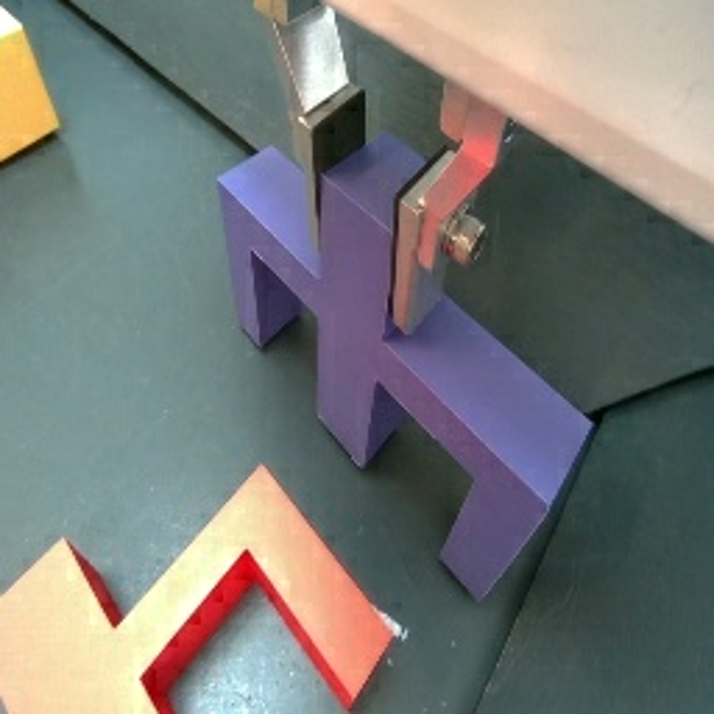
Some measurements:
The depth offset of pixel 617,542 relative to pixel 673,165 is 110 millimeters.
The distance from the camera to pixel 564,517 comes out to 191 millimeters.
A straight line from pixel 564,517 to pixel 430,177 would be 138 millimeters long.
Pixel 430,177 sits 117 millimeters from the camera.
The estimated depth of pixel 567,57 from the camera is 62 millimeters.
The z-distance from the camera to pixel 651,252 is 202 millimeters.
